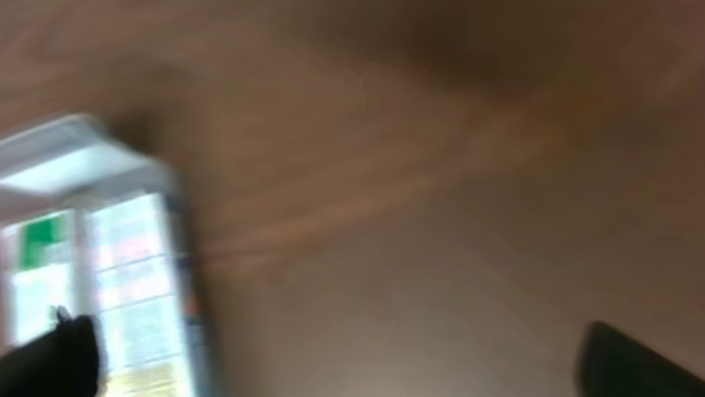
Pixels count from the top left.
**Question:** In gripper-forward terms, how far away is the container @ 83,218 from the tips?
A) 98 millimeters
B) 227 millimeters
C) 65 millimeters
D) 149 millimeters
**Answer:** B

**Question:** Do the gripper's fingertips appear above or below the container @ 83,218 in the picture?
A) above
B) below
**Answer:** B

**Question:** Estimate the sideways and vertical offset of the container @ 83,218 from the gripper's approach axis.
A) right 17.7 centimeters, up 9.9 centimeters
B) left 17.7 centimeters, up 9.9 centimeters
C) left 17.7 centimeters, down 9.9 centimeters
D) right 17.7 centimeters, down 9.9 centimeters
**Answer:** C

